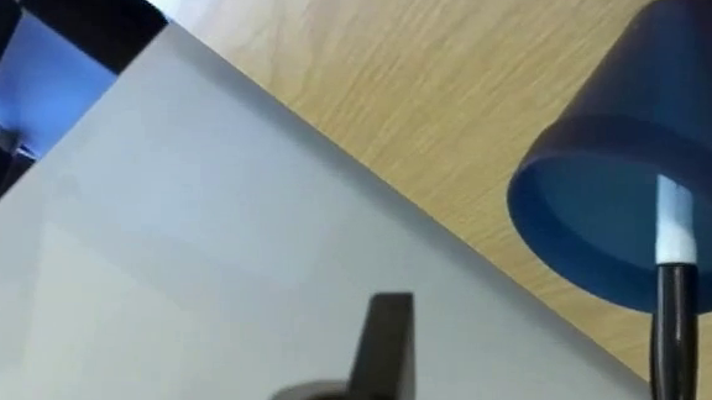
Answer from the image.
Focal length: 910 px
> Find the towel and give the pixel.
This photo doesn't show any towel.
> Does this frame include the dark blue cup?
Yes
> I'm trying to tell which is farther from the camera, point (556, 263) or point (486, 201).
Point (486, 201) is farther.
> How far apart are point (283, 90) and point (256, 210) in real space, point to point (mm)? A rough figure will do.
I'd say 197mm.
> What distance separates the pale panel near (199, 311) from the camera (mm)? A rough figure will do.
That's 612mm.
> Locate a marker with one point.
(676, 330)
